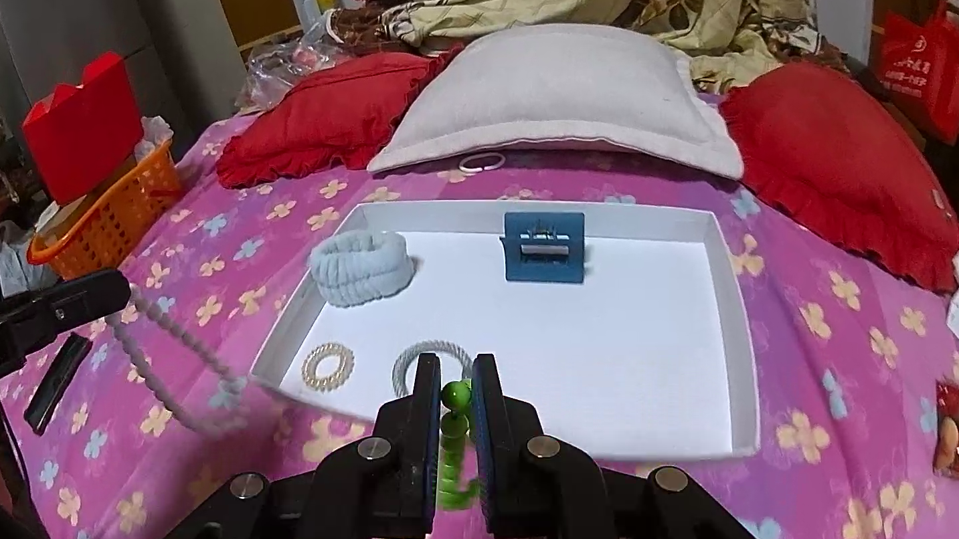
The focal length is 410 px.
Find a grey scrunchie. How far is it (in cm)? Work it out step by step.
Location: (359, 266)
Edges: (314, 279), (407, 253)
Apparent span = sqrt((407 - 314)**2 + (279 - 253)**2) = 97 px
Physical span ~ 8.2 cm
Distance = focal length * physical span / apparent span = 410 * 8.2 / 97 = 34.7 cm
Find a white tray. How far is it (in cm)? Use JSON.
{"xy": [634, 362], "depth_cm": 25.6}
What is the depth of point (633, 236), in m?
0.337
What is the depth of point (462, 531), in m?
0.201
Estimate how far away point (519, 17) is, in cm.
74.2
